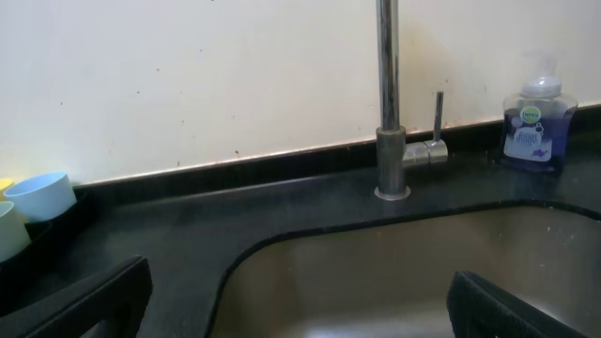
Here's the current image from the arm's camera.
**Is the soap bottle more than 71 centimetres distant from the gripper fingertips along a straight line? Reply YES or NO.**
NO.

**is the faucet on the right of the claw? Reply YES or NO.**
YES.

